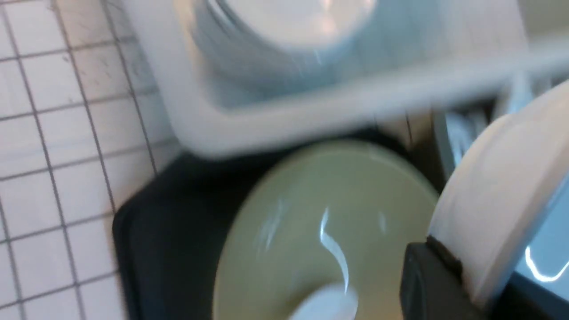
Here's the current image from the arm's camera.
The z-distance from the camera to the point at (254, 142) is 255 millimetres.
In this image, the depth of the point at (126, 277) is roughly 346 millimetres.
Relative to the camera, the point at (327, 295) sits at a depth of 372 millimetres.
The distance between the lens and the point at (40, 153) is 343 millimetres.
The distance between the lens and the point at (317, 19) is 282 millimetres.
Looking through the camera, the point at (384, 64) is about 449 millimetres away.
